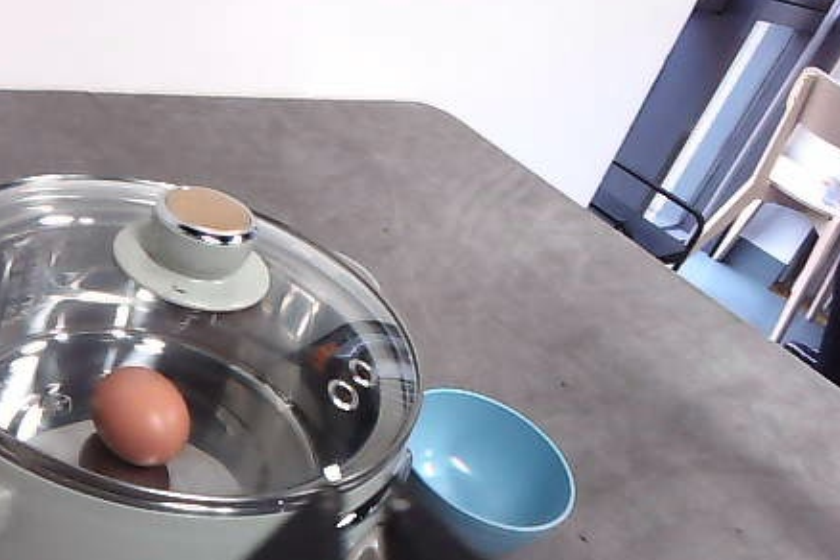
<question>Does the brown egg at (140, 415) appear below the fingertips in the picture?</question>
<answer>no</answer>
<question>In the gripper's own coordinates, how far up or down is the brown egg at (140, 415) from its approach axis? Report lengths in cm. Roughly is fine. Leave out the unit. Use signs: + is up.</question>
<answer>-12</answer>
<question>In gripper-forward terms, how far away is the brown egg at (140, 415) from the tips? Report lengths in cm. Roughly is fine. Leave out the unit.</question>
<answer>27</answer>
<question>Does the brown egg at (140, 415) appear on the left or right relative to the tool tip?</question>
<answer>left</answer>
